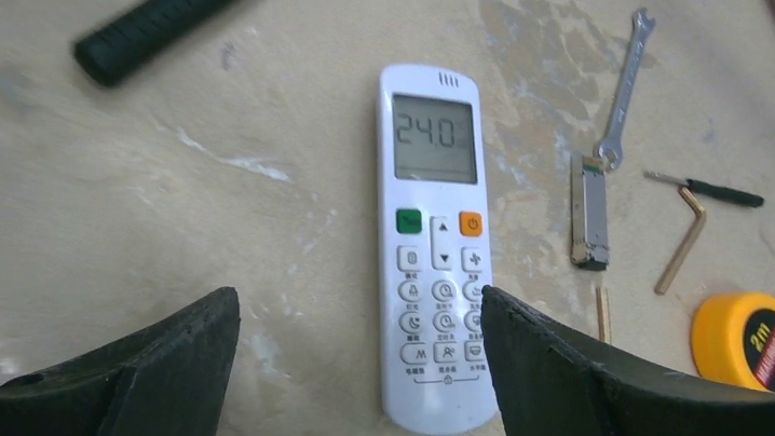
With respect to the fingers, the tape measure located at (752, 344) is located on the right.
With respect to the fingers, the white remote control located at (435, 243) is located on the right.
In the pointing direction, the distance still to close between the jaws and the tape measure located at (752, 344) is one inch.
